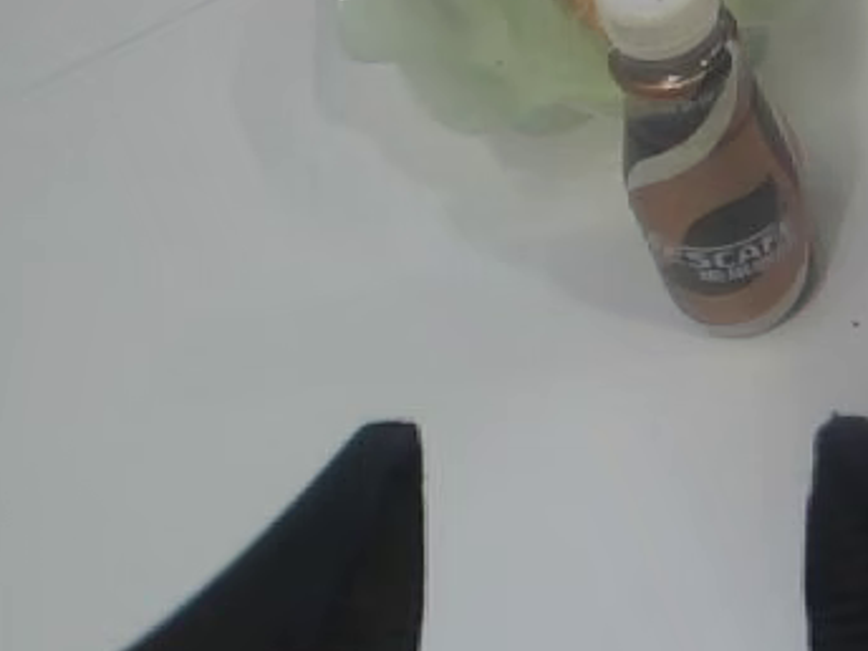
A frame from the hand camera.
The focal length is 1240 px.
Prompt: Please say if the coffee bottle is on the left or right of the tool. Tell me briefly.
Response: It's right for the coffee bottle.

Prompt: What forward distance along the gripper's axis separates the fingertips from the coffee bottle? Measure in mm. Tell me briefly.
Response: About 238 mm, forward only.

